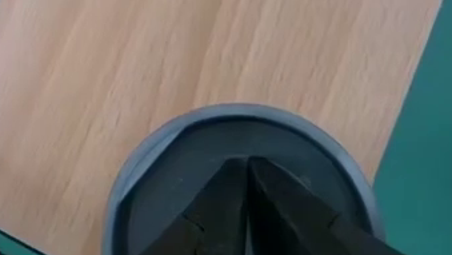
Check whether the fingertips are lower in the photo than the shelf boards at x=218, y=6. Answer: Yes.
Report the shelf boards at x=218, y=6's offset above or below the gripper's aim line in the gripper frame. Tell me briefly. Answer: Move 3.1 centimeters up.
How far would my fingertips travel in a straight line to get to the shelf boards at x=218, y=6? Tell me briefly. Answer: It's 9.8 centimeters.
